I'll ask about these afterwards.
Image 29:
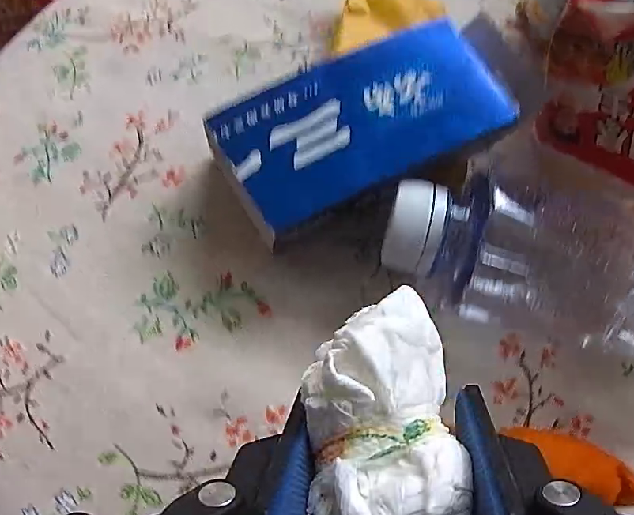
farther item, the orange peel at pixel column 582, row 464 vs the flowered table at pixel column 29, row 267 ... the flowered table
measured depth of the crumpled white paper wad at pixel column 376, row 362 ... 0.097 meters
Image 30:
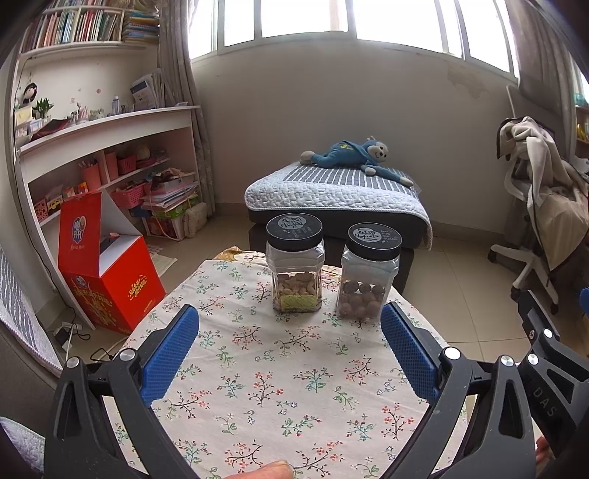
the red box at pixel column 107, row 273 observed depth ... 0.507 meters
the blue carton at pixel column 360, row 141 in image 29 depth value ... 0.186 meters
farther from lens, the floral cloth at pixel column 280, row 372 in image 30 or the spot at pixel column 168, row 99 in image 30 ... the spot at pixel column 168, row 99 in image 30
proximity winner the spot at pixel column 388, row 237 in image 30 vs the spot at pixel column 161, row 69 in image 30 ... the spot at pixel column 388, row 237 in image 30
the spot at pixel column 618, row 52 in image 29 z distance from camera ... 0.144 meters
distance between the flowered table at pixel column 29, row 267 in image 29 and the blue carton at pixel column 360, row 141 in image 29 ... 0.169 meters
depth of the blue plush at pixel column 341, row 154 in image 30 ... 0.838 meters
